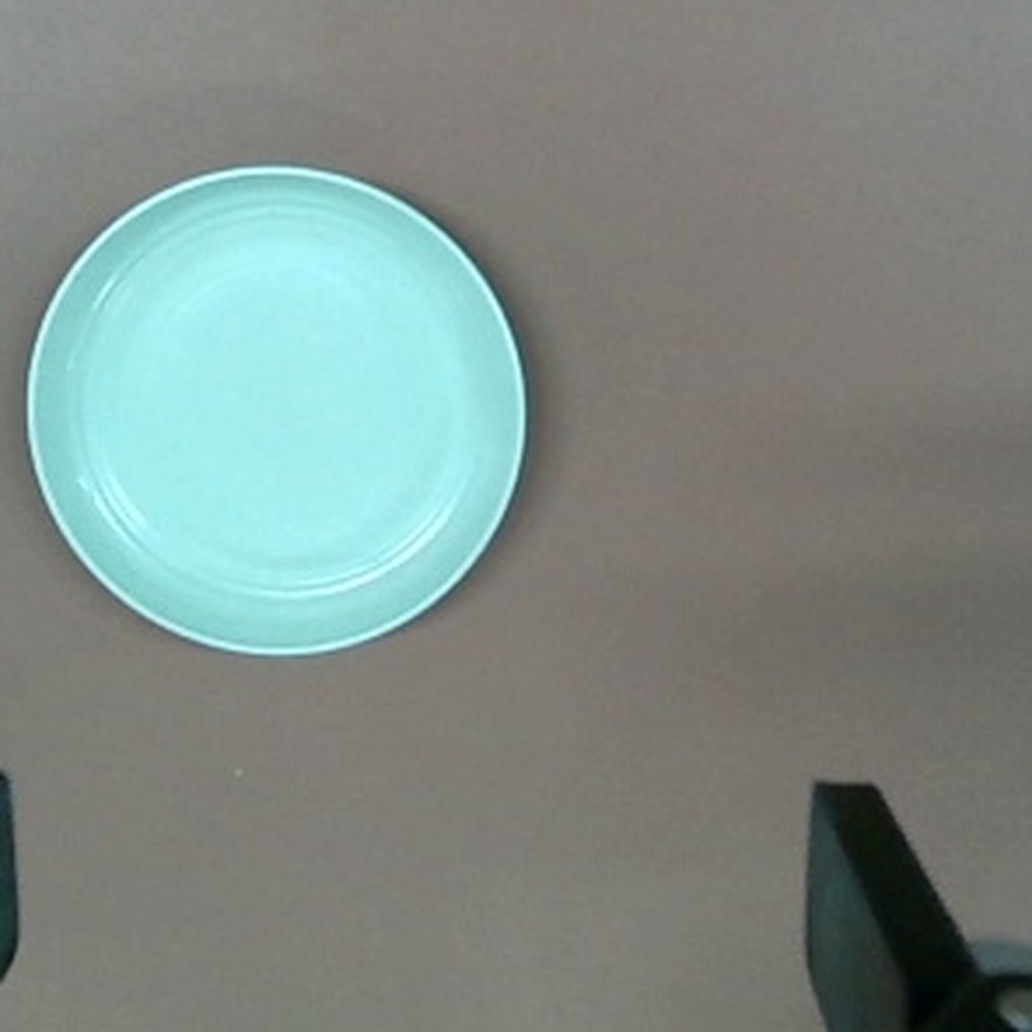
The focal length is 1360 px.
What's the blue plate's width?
Approx. 198 millimetres
